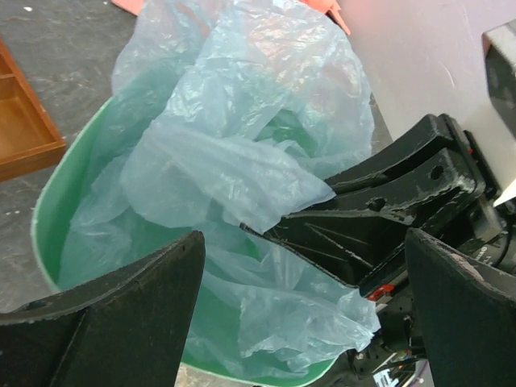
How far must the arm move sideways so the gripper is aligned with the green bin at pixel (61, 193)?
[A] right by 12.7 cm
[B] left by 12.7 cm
B
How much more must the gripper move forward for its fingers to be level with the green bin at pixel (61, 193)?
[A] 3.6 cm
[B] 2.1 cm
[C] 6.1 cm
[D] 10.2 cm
A
